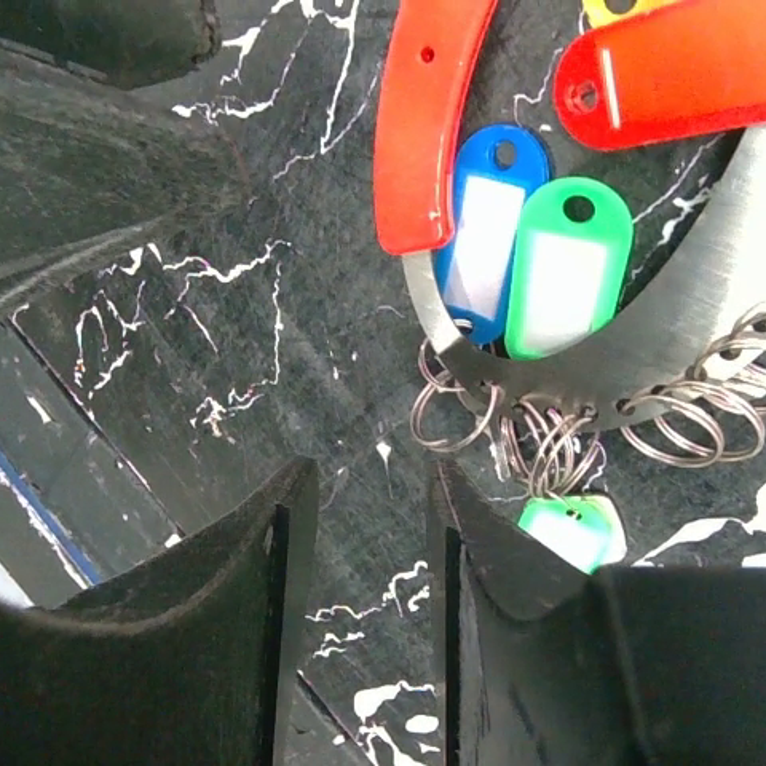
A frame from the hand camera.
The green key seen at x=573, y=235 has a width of 0.9 inches.
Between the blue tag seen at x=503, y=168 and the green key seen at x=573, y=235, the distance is 1.0 inches.
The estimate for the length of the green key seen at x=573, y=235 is 1.4 inches.
